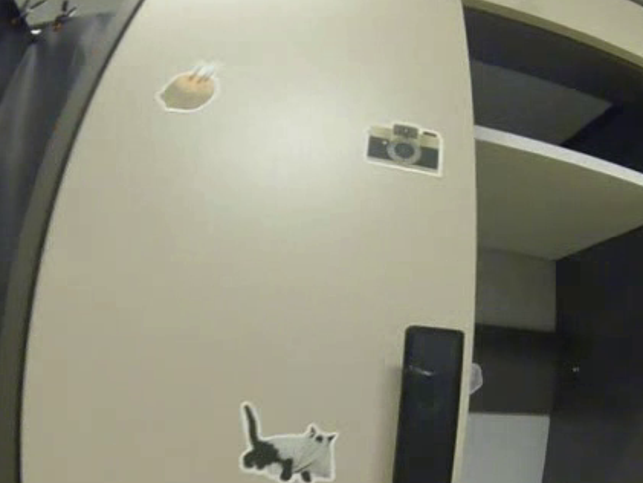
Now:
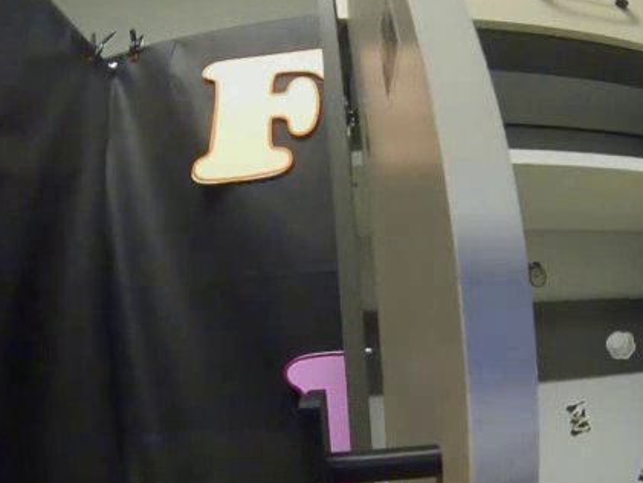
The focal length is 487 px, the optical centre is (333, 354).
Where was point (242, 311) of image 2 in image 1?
hidden
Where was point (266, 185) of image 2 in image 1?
hidden
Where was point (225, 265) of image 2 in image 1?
hidden
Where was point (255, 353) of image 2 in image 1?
hidden
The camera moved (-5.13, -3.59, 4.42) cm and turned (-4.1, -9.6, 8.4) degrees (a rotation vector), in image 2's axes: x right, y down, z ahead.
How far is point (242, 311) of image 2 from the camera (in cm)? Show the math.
In image 1: hidden, so can't triangulate
Depth by eye ≈ 37.9 cm
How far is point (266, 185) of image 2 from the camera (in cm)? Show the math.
In image 1: hidden, so can't triangulate
Depth by eye ≈ 37.4 cm
